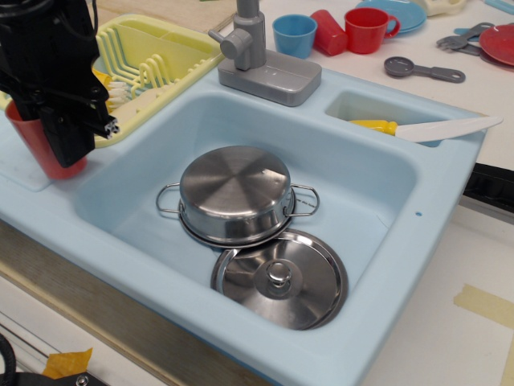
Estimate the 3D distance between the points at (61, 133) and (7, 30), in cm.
6.2
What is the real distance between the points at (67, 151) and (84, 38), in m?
0.069
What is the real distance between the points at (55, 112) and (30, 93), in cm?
3.1
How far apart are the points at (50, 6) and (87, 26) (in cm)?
2.9
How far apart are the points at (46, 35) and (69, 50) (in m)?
0.018
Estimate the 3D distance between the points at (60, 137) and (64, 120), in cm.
1.2
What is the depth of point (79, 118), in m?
0.285
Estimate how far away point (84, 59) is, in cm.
29.2
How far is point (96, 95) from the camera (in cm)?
26.7
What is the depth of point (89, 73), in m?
0.282
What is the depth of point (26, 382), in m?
0.263
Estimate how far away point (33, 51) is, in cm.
26.0
